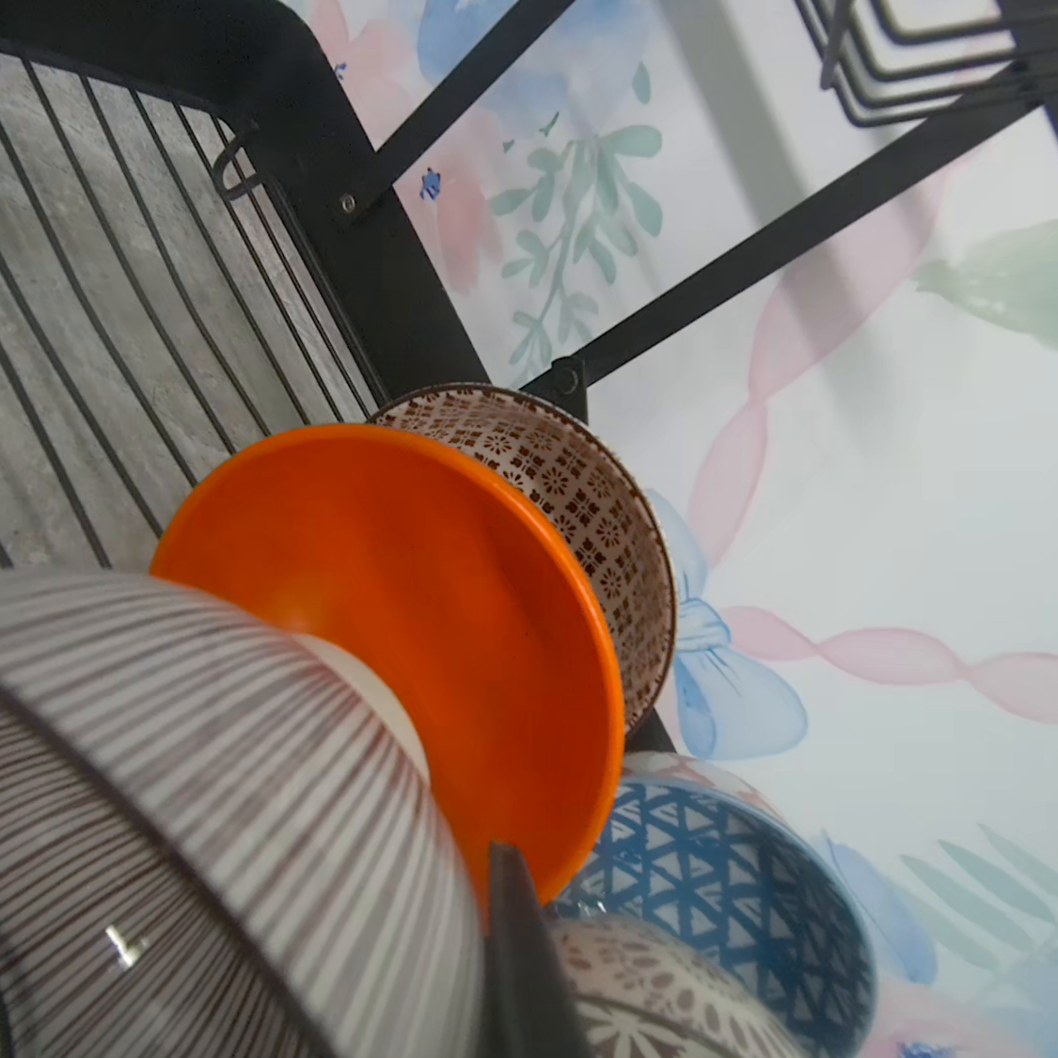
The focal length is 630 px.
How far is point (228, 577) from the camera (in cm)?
14.7
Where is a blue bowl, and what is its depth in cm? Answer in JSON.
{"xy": [655, 858], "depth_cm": 19.1}
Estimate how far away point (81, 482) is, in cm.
17.4
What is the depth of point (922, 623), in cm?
27.4
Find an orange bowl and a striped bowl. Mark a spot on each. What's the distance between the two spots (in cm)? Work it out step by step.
Orange bowl: pixel (355, 532), depth: about 14.4 cm
Striped bowl: pixel (229, 924), depth: about 4.4 cm
Offset in the image plane: about 2.5 cm
Depth offset = 14.4 - 4.4 = 10.0 cm
Total distance = sqrt(offset in the image plane^2 + depth offset^2) = sqrt(2.5^2 + 10.0^2) = 10.3 cm
